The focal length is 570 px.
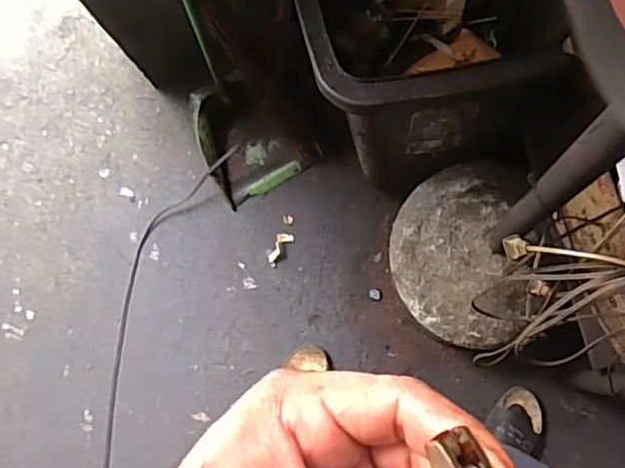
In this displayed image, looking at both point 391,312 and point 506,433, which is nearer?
point 506,433

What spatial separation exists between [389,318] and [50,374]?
0.83 metres

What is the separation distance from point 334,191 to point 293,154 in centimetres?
14.5

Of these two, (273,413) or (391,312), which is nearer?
(273,413)

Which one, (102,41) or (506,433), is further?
(102,41)

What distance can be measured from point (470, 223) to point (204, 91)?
0.72 meters

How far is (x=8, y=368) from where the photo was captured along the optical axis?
1518mm

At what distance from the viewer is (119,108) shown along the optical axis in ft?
5.31

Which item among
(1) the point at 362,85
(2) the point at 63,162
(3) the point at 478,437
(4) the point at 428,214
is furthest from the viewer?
(2) the point at 63,162

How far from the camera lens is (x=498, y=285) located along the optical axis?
1049 millimetres

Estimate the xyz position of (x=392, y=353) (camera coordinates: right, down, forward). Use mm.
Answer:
(195, 282, 1315)

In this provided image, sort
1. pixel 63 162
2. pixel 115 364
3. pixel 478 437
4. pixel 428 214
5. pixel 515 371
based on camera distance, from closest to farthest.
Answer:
pixel 478 437
pixel 428 214
pixel 515 371
pixel 115 364
pixel 63 162

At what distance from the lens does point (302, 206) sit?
1.42 m

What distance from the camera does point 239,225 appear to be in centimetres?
145.9

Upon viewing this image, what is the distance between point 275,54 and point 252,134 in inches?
11.34

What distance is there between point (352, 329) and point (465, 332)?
0.33 metres

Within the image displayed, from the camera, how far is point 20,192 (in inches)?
64.22

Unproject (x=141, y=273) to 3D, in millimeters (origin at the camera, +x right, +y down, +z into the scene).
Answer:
(-401, 101, 1482)

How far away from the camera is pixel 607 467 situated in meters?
1.28

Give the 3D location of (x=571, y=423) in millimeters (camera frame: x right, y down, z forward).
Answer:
(607, 446, 1232)

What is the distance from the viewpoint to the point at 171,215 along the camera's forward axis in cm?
149.6

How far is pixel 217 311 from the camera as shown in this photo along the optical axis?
1.43 m

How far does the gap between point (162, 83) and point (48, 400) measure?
2.709 feet
